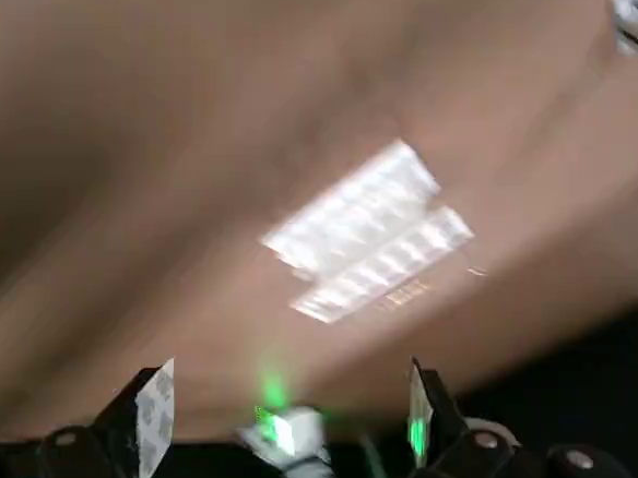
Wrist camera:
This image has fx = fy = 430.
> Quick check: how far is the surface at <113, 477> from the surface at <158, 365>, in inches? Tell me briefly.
Straight-line distance, the surface at <113, 477> to the surface at <158, 365>: 28.3 inches.
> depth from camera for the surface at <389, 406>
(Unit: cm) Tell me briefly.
The distance from the camera to the surface at <389, 406> is 140.1 centimeters.
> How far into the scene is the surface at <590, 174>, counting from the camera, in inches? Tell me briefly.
The surface at <590, 174> sits 26.6 inches from the camera.
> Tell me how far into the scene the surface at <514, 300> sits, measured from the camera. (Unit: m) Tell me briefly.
The depth of the surface at <514, 300> is 1.000 meters.
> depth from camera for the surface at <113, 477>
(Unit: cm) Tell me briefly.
From the viewpoint of this photo, the surface at <113, 477> is 7.7 centimeters away.
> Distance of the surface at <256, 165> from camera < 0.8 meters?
Yep.
